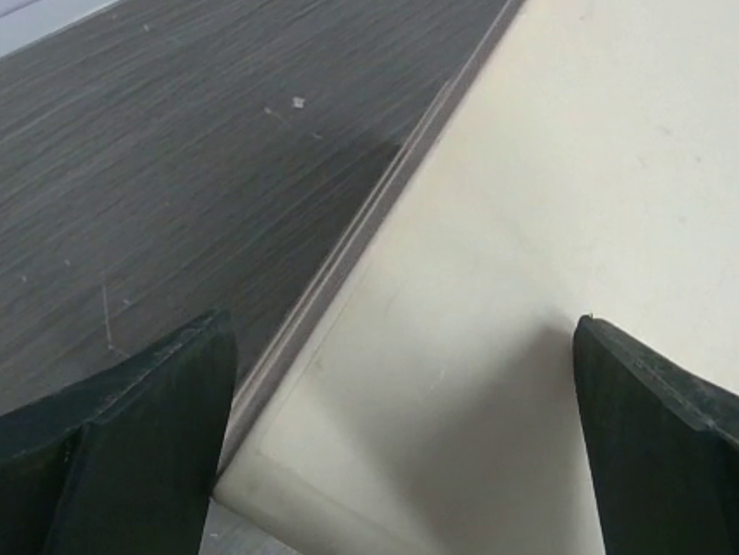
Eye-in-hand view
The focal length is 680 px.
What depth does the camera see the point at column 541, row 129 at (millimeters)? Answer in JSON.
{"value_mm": 160}

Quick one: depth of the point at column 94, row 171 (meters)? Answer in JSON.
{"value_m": 0.366}

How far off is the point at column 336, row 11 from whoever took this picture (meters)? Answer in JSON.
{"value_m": 0.432}

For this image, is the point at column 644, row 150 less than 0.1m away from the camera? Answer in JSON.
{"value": false}

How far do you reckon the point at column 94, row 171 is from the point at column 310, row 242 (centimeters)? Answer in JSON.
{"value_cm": 12.0}

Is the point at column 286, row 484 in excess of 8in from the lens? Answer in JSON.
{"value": false}

